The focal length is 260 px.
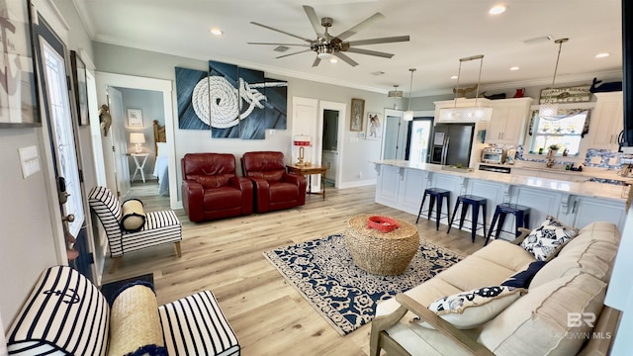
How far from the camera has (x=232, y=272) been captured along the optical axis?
2588 millimetres

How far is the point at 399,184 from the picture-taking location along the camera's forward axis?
4.88m

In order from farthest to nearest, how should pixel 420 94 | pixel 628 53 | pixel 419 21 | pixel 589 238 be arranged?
pixel 420 94, pixel 419 21, pixel 589 238, pixel 628 53

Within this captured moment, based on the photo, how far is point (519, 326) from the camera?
961mm

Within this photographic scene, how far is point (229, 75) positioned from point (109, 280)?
353cm

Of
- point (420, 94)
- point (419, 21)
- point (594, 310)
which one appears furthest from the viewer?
point (420, 94)

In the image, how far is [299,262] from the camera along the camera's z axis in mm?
2797

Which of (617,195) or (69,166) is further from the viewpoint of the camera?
(617,195)

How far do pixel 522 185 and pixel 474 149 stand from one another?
290cm

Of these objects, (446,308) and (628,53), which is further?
(446,308)

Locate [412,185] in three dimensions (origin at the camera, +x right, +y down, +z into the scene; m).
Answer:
(1.73, 0.13, 4.66)

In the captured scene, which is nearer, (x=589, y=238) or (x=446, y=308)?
(x=446, y=308)

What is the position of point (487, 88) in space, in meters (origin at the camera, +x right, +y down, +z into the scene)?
(3.91, -2.05, 5.95)

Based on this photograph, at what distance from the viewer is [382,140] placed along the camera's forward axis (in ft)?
23.8

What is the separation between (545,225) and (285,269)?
2381mm

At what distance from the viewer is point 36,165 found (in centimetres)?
119

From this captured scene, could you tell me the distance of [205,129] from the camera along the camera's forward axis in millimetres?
4492

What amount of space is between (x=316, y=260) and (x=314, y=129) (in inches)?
143

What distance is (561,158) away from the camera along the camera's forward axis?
16.8 ft

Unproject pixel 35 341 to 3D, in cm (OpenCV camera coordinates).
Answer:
(-86, 50, 80)

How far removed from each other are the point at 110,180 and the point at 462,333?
14.6 feet

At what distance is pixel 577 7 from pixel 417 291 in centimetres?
287

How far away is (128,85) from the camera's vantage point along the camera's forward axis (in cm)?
384
